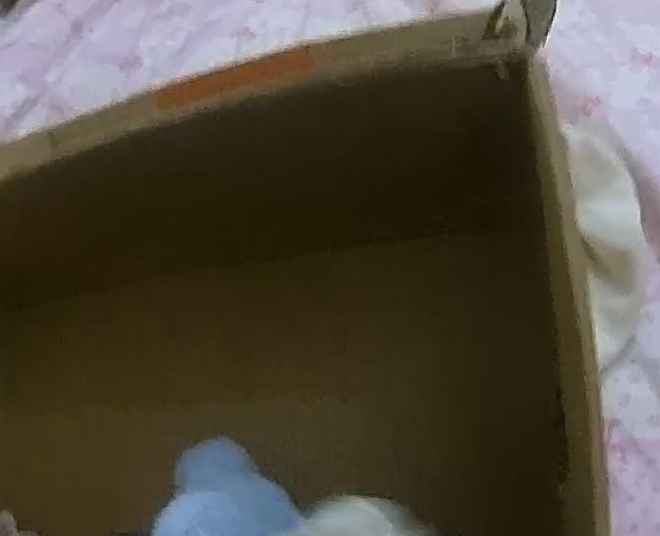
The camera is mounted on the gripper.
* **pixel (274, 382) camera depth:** 9.2 inches.
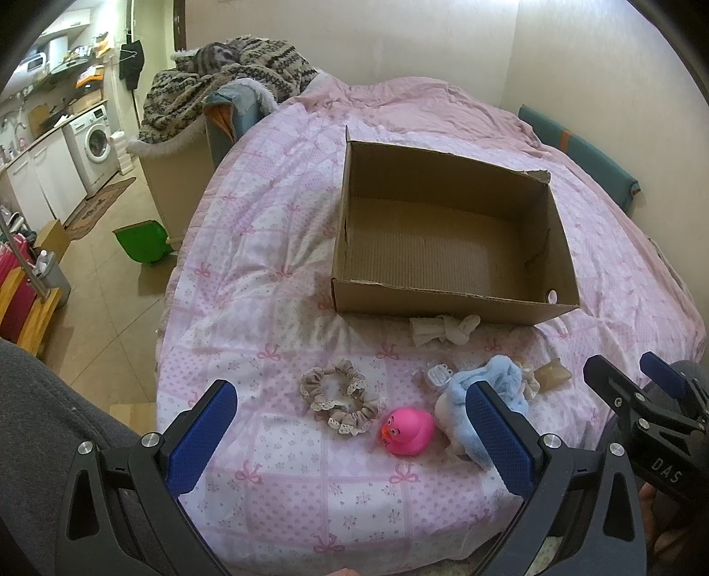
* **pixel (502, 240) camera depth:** 14.4 inches.
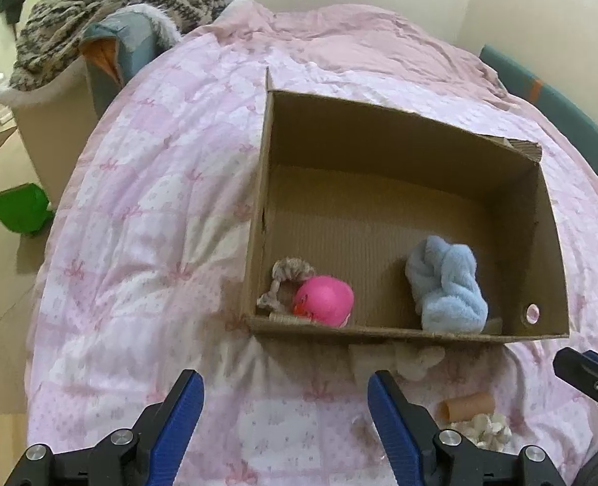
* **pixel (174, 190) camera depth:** 13.4 inches.
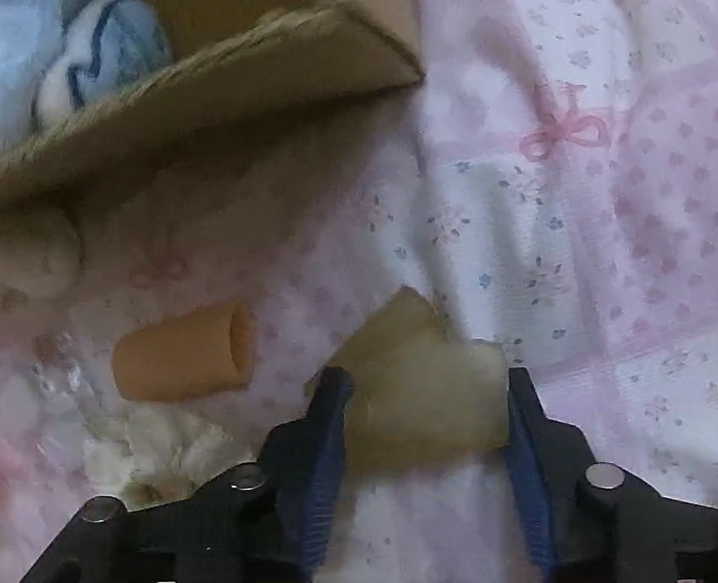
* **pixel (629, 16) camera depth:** 4.6 inches.
